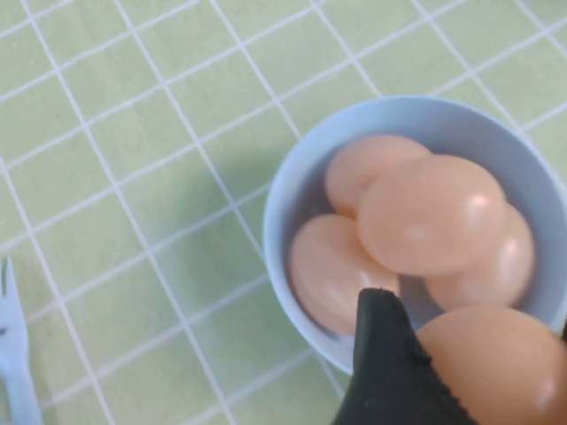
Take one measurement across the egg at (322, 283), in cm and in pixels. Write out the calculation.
Actual size ≈ 3.6 cm
Opposite edges: (299, 302), (364, 250)
Size in the image = √((364 − 299)² + (302 − 250)²) = 83 px
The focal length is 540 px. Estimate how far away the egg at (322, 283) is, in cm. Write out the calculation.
Distance = focal length × actual size ÷ size in the image = 540 × 3.6 ÷ 83 = 23.4 cm
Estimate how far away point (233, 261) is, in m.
0.281
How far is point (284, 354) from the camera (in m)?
0.262
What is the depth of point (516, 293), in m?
0.224
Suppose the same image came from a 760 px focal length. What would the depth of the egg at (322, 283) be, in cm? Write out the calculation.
Distance = focal length × actual size ÷ size in the image = 760 × 3.6 ÷ 83 = 33.0 cm
